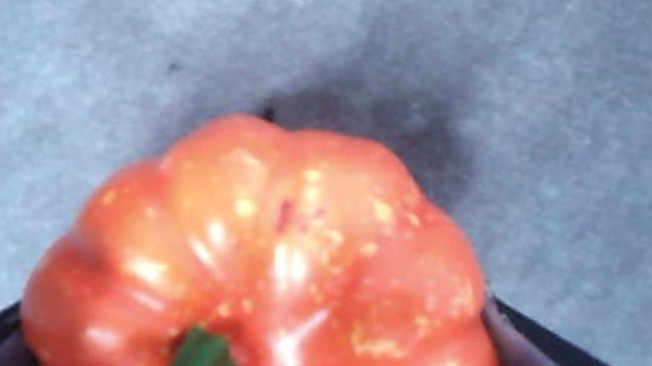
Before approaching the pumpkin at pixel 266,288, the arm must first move 0 centimeters right and 2 centimeters up.
